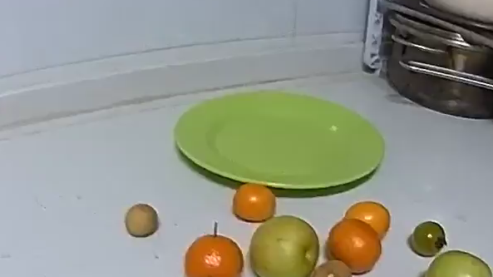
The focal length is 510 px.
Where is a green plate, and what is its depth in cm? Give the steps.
Position in the image: (273, 138)
Edge pixels: (175, 125), (383, 154)
Apparent span = sqrt((383 - 175)**2 + (154 - 125)**2) = 210 px
Physical span ~ 22.0 cm
Distance from the camera = focal length * physical span / apparent span = 510 * 22.0 / 210 = 53.4 cm
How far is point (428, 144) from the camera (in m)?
0.553
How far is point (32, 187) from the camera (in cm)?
47.9
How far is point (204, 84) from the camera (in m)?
0.671
